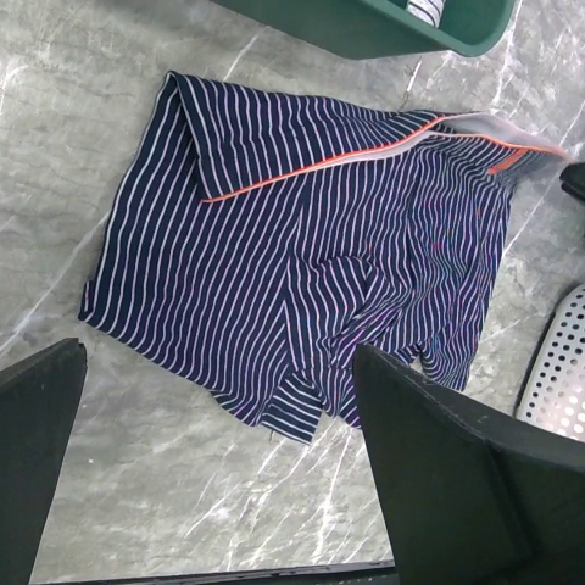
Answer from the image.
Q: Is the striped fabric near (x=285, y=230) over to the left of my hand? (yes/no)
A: no
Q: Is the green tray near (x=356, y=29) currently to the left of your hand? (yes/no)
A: no
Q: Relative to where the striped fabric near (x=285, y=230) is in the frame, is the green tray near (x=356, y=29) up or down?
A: up
